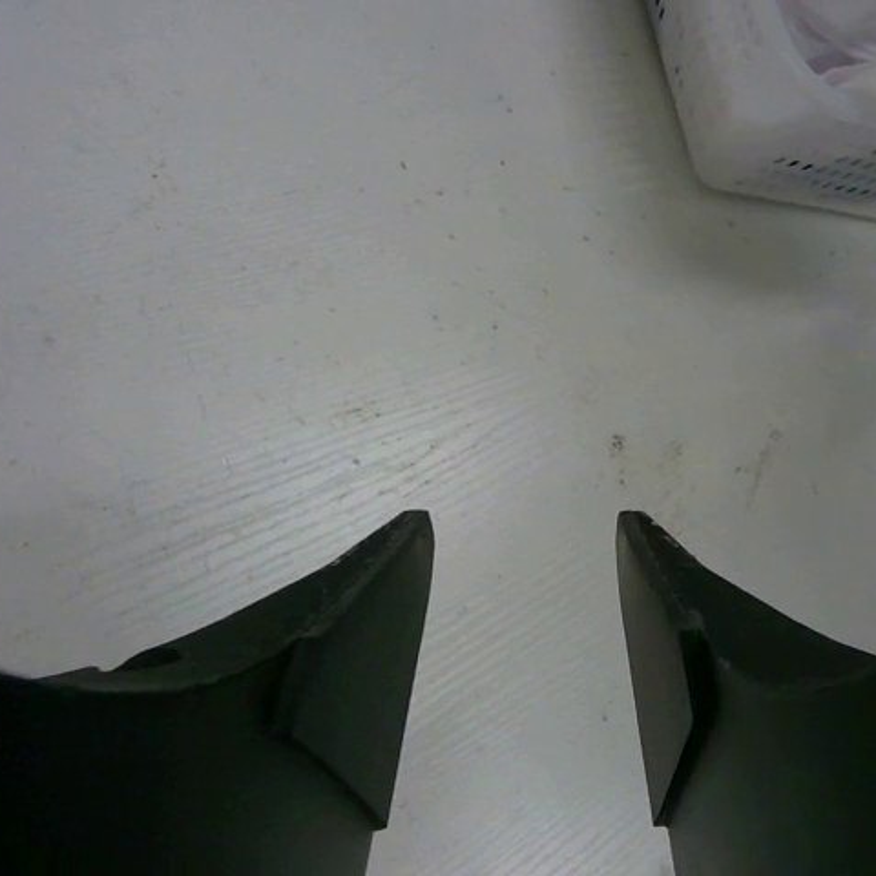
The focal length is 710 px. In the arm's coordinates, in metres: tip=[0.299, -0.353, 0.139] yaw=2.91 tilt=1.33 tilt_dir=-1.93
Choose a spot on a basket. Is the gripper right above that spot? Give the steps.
Basket: at (772, 132)
Going straight down, the gripper lands at: (376, 624)
Offset right in the picture ≈ 0.157 m
Offset up in the picture ≈ 0.239 m
Picture right, in the arm's axes = (cos(yaw), sin(yaw)) = (cos(2.91), sin(2.91)) = (-0.973, 0.230)
Picture up, in the arm's axes = (-sin(yaw), cos(yaw)) = (-0.230, -0.973)
Move = offset right × picture right + offset up × picture up = 0.157 × (-0.973, 0.230) + 0.239 × (-0.230, -0.973) = (-0.208, -0.196) m
New position = tip + move = (0.299, -0.353) + (-0.208, -0.196) = (0.091, -0.549) m
Distance to move = √((-0.208)² + (-0.196)²) = 0.286 m
Lined up (within 0.02 m)? 0.286 ≥ 0.02, so no
